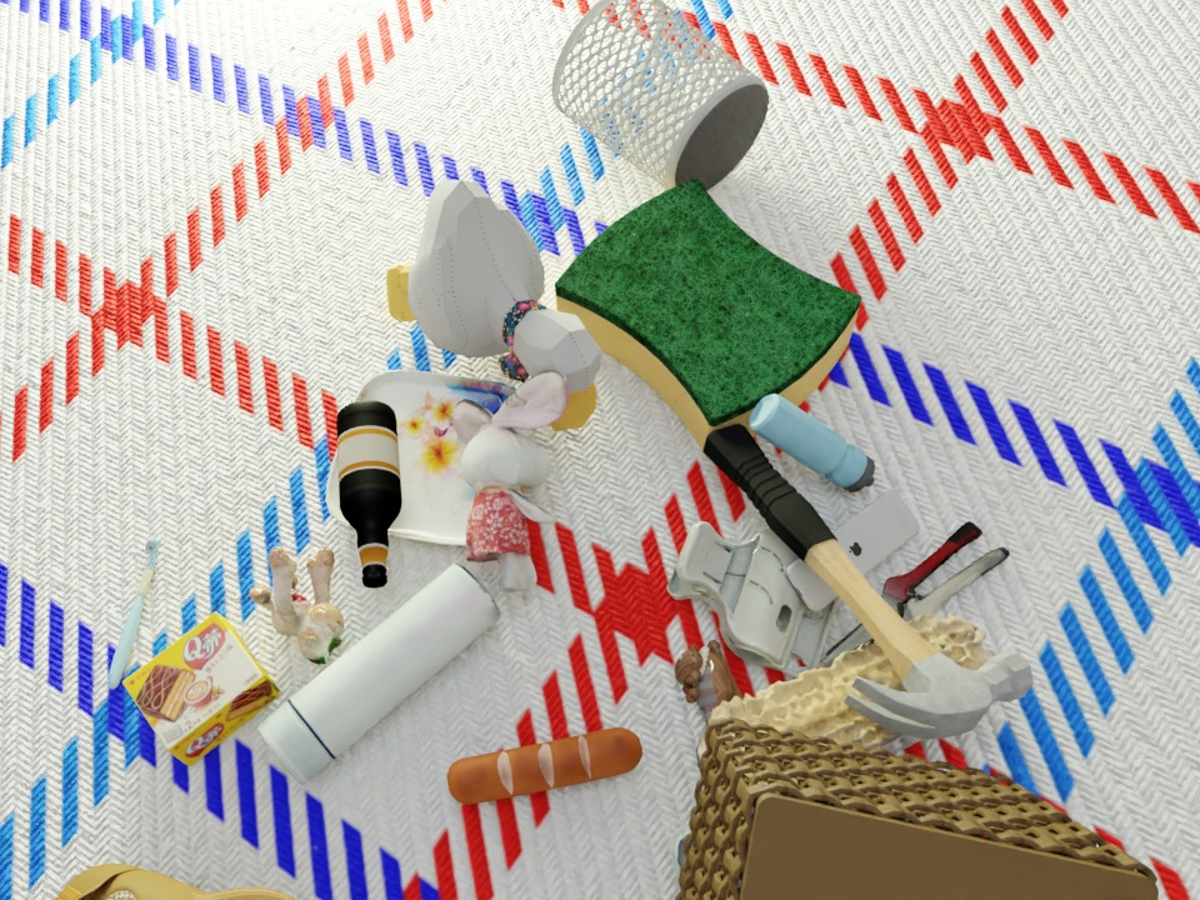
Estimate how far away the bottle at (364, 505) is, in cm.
108.0
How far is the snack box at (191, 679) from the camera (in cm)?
102.8
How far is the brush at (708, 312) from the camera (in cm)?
113.7
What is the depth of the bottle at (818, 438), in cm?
104.0
